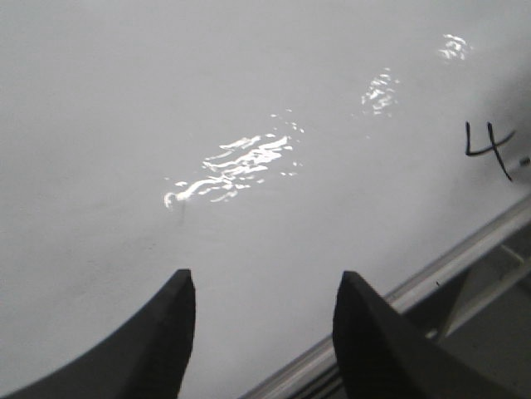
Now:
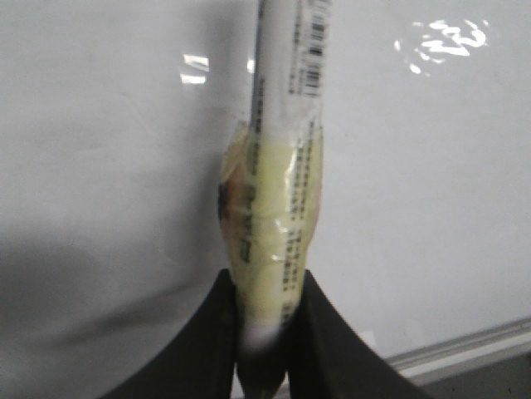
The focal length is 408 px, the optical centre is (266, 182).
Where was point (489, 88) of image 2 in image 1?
[294, 173]
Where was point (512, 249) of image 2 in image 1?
[366, 252]
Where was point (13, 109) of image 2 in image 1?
[46, 283]
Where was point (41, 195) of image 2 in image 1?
[71, 322]
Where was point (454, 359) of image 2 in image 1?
hidden
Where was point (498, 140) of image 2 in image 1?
[316, 196]
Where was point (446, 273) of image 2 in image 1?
[329, 281]
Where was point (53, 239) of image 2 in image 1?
[84, 344]
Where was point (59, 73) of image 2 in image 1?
[63, 257]
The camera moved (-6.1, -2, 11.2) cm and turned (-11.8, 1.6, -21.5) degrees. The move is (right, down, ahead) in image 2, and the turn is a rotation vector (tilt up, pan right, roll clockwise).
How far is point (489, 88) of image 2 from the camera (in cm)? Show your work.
Same point in image 1: (294, 173)
Lens distortion: small
Without the rotation = (294, 173) rotated by (11.8, -1.6, 21.5) degrees = (301, 99)
Shift in x = 301 - 489 = -188 px
Pixels from centre = 301 - 266 = 35 px
Depth = (focal length × move right - pixels from centre × move ahead) / shift = (408 × (-6.1) - 35 × 11.2) / (-188) = (-2488.8 - 392) / (-188) = -2880.8 / (-188) = 15.3 cm
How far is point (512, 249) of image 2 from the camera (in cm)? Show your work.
Same point in image 1: (366, 252)
Lens distortion: small
Without the rotation = (366, 252) rotated by (11.8, -1.6, 21.5) degrees = (336, 198)
Shift in x = 336 - 512 = -176 px
Pixels from centre = 336 - 266 = 70 px
Depth = (focal length × move right - pixels from centre × move ahead) / shift = (408 × (-6.1) - 70 × 11.2) / (-176) = (-2488.8 - 784) / (-176) = -3272.8 / (-176) = 18.6 cm
